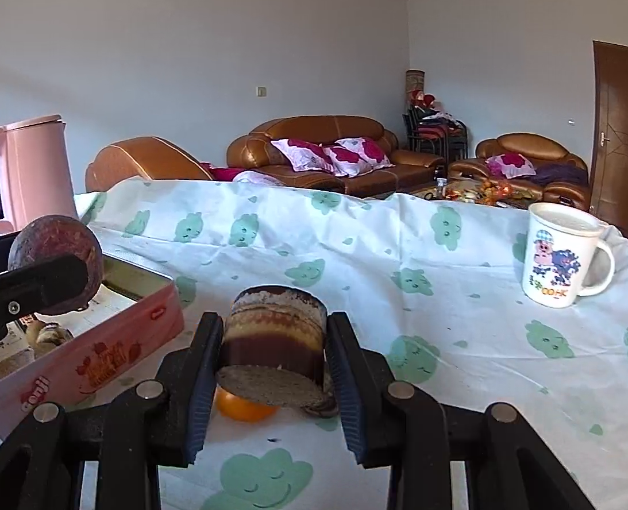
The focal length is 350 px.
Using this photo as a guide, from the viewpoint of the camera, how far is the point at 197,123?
8.492ft

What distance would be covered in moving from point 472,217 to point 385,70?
429.3 centimetres

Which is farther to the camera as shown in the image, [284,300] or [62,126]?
[62,126]

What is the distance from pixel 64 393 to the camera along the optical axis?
0.19 metres

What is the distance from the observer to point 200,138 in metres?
2.65

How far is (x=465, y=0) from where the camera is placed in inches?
134.00

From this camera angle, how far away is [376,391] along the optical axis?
83mm

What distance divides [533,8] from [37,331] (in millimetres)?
4937

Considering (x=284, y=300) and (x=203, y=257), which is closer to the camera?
(x=284, y=300)

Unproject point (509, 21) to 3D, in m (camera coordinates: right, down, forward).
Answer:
(2.523, -2.750, 3.124)

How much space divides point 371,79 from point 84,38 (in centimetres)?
321.3

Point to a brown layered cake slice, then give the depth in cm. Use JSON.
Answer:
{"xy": [273, 342], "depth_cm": 9.8}

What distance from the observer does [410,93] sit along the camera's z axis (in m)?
4.28

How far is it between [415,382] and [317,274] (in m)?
0.20

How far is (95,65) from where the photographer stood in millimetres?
1861

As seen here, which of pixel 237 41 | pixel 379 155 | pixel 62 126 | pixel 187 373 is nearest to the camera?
pixel 187 373

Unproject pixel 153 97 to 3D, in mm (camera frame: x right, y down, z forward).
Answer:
(-1185, -1179, 2261)

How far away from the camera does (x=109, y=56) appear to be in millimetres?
1910

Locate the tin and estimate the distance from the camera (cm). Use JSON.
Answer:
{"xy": [84, 353], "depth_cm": 20.5}
